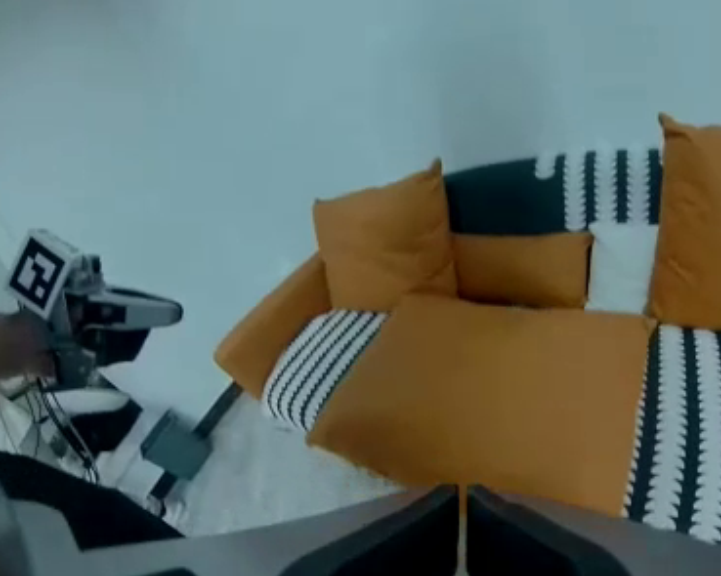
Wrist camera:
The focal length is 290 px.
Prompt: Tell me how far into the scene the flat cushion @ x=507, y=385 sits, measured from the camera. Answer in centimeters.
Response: 35.3 cm.

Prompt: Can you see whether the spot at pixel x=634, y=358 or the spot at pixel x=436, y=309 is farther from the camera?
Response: The spot at pixel x=436, y=309.

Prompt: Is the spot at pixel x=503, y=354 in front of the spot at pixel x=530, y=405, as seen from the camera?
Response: No.

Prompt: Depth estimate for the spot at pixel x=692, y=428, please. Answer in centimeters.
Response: 20.2 cm.

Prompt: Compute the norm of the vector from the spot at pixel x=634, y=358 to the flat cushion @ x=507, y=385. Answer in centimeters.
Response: 19.4 cm.

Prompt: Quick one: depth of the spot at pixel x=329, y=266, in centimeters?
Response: 101.4 cm.

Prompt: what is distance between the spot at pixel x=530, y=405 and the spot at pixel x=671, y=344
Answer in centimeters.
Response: 31.9 cm.

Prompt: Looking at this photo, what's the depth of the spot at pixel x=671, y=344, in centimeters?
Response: 31.3 cm.

